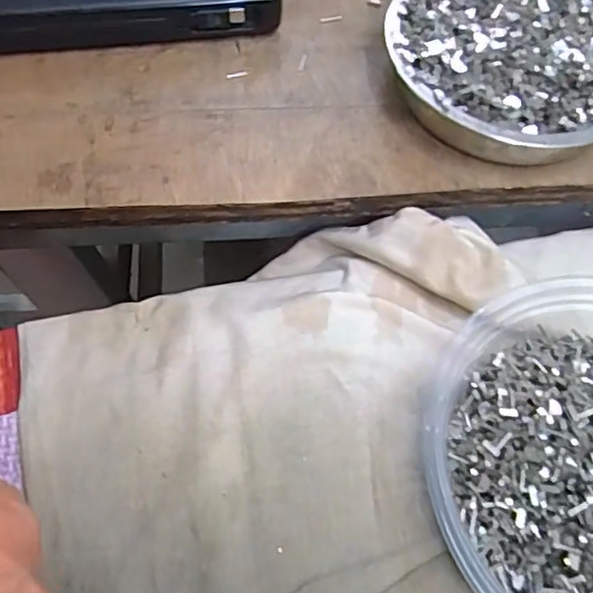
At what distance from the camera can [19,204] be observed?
259mm

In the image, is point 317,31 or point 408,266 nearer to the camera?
point 408,266

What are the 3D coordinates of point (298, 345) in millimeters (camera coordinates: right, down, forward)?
(1, 21, 263)

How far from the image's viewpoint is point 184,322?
27.2cm

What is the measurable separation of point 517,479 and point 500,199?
0.440ft

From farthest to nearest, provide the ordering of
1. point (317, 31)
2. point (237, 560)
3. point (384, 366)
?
point (317, 31) > point (384, 366) > point (237, 560)

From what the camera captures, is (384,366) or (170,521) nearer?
(170,521)

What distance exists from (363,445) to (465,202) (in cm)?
12.2

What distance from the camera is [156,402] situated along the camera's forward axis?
0.25m

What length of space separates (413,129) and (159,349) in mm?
156

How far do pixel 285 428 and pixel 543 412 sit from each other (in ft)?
0.32

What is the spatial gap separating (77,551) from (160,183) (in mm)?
147

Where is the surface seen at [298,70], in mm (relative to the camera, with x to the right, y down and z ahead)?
(1, -112, 305)

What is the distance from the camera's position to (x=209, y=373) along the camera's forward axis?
256 millimetres

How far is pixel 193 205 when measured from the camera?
0.872ft

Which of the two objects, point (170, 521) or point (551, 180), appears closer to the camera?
point (170, 521)

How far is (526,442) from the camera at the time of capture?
0.690 feet

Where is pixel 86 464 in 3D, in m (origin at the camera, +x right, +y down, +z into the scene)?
(-0.078, 0.063, 0.235)

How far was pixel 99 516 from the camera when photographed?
0.744 ft

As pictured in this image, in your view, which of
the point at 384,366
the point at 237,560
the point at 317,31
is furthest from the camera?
the point at 317,31

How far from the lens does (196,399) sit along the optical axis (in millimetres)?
250

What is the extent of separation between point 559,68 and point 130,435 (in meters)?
0.25

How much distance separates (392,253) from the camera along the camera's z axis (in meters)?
0.28
